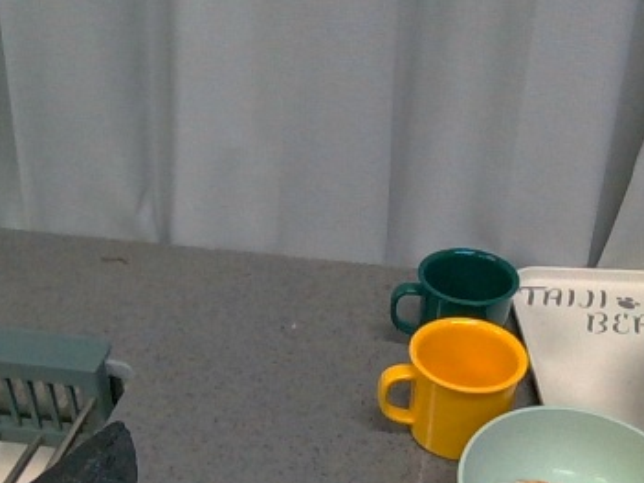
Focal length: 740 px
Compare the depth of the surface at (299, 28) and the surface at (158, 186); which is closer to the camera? the surface at (299, 28)
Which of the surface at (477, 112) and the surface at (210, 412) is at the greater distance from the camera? the surface at (477, 112)
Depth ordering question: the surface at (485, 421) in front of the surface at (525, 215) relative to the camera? yep
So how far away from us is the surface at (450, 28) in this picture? 59.7 cm
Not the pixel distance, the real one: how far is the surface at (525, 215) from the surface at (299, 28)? 25.3 cm
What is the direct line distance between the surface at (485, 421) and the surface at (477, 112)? 28.4 cm
